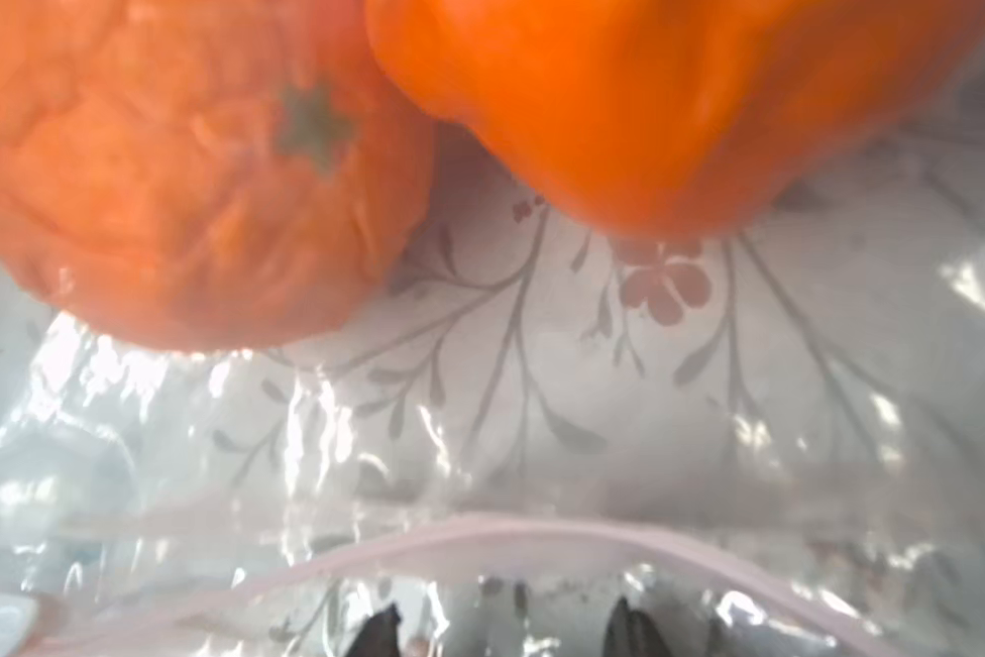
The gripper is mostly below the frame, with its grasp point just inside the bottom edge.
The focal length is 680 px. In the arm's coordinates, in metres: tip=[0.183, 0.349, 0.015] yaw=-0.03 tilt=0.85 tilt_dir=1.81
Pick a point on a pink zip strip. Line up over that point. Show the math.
Pink zip strip: pixel (519, 530)
Spot straight below the gripper: (530, 646)
Offset right in the image ≈ -0.001 m
Offset up in the image ≈ 0.015 m
Image right, in the arm's axes = (cos(yaw), sin(yaw)) = (cos(-0.03), sin(-0.03)) = (1.000, -0.030)
Image up, in the arm's axes = (-sin(yaw), cos(yaw)) = (0.030, 1.000)
Move = offset right × image right + offset up × image up = -0.001 × (1.000, -0.030) + 0.015 × (0.030, 1.000) = (-0.001, 0.015) m
Goal = tip + move = (0.183, 0.349) + (-0.001, 0.015) = (0.182, 0.364) m
Length of the move = √((-0.001)² + 0.015²) = 0.015 m
Lined up already (within 0.02 m)? 0.015 < 0.02, so yes
